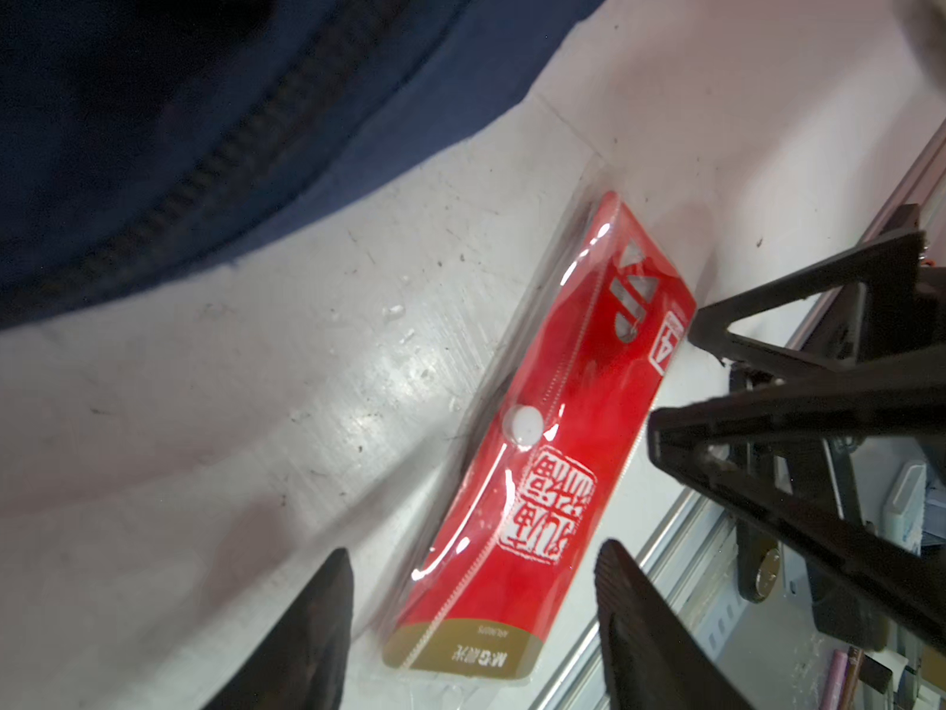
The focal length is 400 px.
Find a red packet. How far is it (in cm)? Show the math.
Position in the image: (495, 573)
Edge pixels: (448, 672), (649, 238)
Size in the image = sqrt((649 - 448)^2 + (672 - 238)^2) = 478 px
True size ≈ 16.1 cm
Depth = focal length * true size / size in the image = 400 * 16.1 / 478 = 13.5 cm
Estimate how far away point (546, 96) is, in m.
0.121
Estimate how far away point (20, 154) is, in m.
0.068
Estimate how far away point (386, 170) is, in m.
0.100
